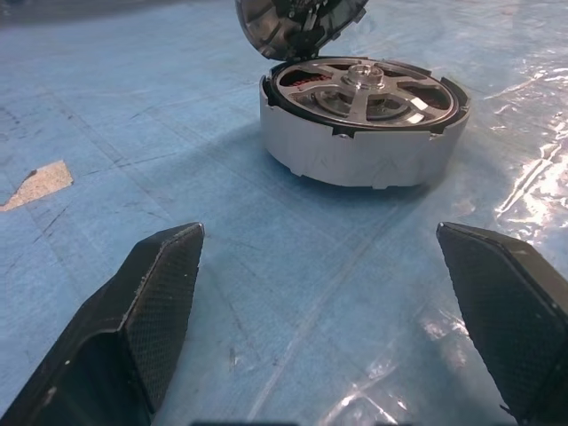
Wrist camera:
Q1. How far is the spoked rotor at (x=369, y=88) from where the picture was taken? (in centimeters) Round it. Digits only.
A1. 15

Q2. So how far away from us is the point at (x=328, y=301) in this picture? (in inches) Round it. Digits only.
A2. 4

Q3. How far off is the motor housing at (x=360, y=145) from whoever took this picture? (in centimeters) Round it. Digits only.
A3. 12

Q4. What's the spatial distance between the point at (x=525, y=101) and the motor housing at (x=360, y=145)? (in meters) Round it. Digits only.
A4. 0.18

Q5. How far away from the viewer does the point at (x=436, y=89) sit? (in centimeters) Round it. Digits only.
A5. 15

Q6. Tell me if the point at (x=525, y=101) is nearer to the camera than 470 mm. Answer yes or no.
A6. Yes

